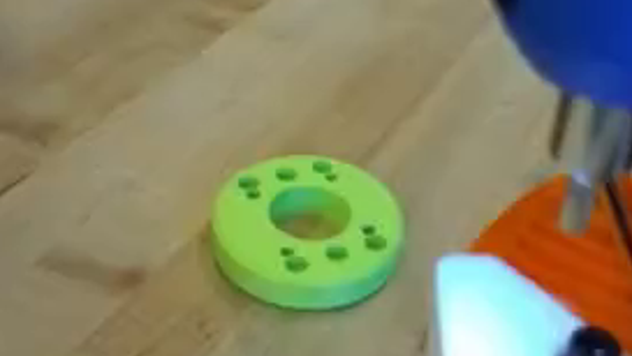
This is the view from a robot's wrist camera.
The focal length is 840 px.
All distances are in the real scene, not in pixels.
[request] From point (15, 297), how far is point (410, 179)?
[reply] 0.199 m.
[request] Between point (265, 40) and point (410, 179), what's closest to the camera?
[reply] Point (410, 179).
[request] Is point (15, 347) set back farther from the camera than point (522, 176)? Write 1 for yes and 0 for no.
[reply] 0
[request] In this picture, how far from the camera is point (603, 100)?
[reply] 0.095 m.
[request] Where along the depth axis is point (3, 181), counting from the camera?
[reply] 0.420 m.
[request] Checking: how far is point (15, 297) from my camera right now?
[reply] 0.365 m.
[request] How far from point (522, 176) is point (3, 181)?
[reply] 0.264 m.
